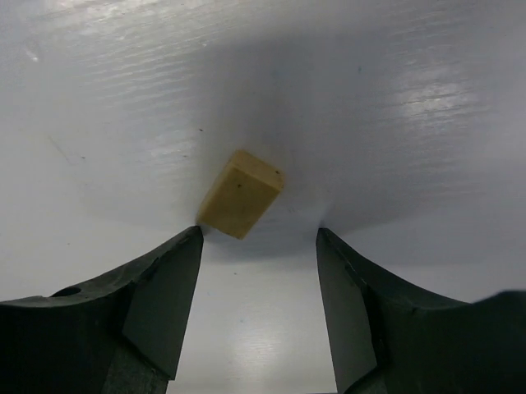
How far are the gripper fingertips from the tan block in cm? roughly 3.9 centimetres
